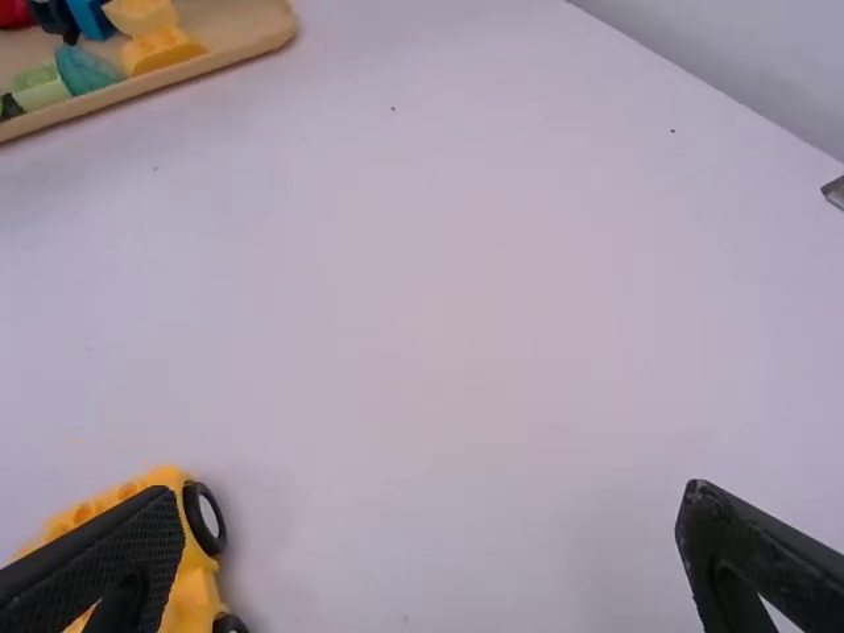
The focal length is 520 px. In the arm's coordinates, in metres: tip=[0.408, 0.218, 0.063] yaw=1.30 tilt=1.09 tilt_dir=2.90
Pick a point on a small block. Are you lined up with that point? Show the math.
Small block: pixel (40, 86)
Spot straight below the gripper: (452, 601)
Error right in the image ≈ -0.267 m
Error up in the image ≈ 0.311 m
Image right, in the arm's axes = (cos(yaw), sin(yaw)) = (cos(1.30), sin(1.30)) = (0.267, 0.964)
Image up, in the arm's axes = (-sin(yaw), cos(yaw)) = (-0.964, 0.267)
Move = error right × image right + error up × image up = -0.267 × (0.267, 0.964) + 0.311 × (-0.964, 0.267) = (-0.371, -0.174) m
Goal = tip + move = (0.408, 0.218) + (-0.371, -0.174) = (0.037, 0.044) m
Length of the move = √((-0.371)² + (-0.174)²) = 0.410 m
Lined up (within 0.02 m)? 0.410 ≥ 0.02, so no
